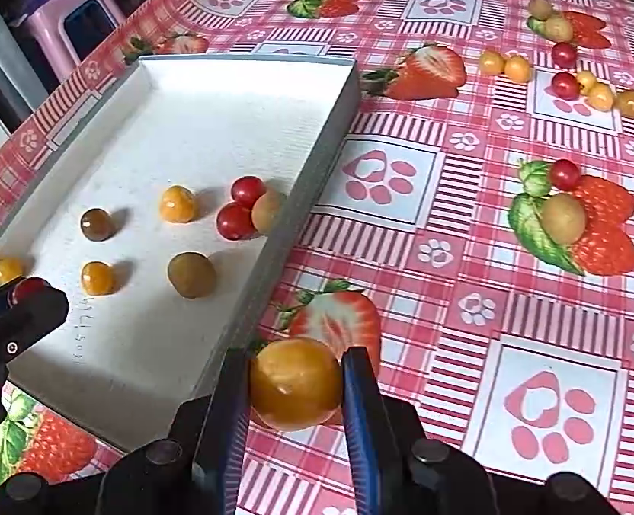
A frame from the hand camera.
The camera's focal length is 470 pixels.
distance to the spot at pixel 148,137 minus distance to the spot at pixel 520,326 (mm) = 137
the spot at pixel 222,470 distance from lens (mm) = 76
camera range to the spot at pixel 288,443 (mm) = 208
distance between the spot at pixel 288,443 and the spot at pixel 520,326 (mm) = 127
camera depth of the spot at pixel 114,411 (mm) = 226
the spot at pixel 592,97 z-depth (mm) = 288
